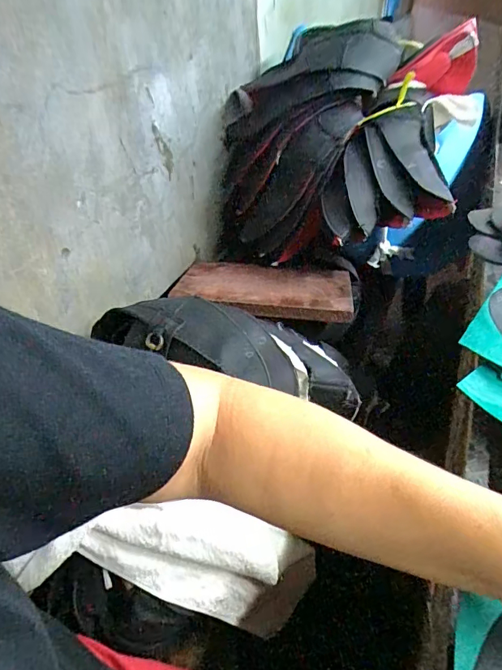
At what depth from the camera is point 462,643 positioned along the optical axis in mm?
232

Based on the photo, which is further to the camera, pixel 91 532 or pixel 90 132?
pixel 90 132

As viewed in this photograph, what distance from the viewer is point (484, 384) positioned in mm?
364

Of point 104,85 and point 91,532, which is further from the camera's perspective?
point 104,85

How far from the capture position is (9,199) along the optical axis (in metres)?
0.49

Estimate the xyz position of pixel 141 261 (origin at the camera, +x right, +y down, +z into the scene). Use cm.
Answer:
(-16.9, -11.2, 70.5)

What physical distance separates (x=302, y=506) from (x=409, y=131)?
0.63 m

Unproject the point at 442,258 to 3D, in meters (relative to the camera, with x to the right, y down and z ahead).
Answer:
(0.376, -0.150, 0.879)

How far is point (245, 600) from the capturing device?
470 millimetres

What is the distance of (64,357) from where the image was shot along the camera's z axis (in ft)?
0.67

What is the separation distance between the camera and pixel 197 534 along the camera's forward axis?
1.388 feet

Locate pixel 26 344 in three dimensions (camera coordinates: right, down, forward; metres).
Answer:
(-0.094, 0.004, 0.192)

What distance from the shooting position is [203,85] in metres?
0.74

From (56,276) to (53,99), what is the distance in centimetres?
19.9

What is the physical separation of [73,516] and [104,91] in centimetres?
55.0

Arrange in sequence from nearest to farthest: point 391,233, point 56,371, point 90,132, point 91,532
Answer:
point 56,371
point 91,532
point 90,132
point 391,233

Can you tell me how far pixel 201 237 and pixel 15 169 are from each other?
0.39m

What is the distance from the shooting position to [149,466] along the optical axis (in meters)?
0.23

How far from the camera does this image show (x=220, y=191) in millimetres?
835

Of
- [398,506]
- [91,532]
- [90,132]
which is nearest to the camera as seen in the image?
[398,506]

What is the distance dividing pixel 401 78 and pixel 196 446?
722mm

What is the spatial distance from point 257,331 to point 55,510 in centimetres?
34.6

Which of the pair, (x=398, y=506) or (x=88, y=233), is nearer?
(x=398, y=506)
